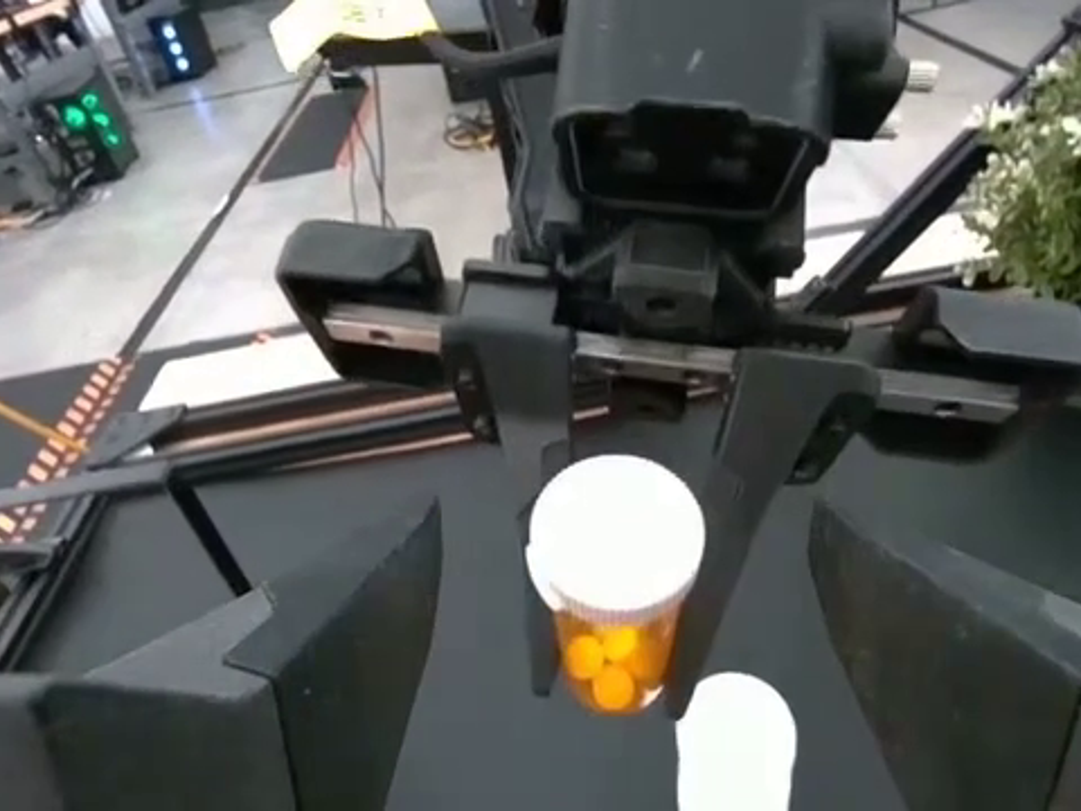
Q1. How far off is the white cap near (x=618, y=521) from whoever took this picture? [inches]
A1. Approximately 4.3 in.

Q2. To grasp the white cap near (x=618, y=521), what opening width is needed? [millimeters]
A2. Approximately 26 mm.

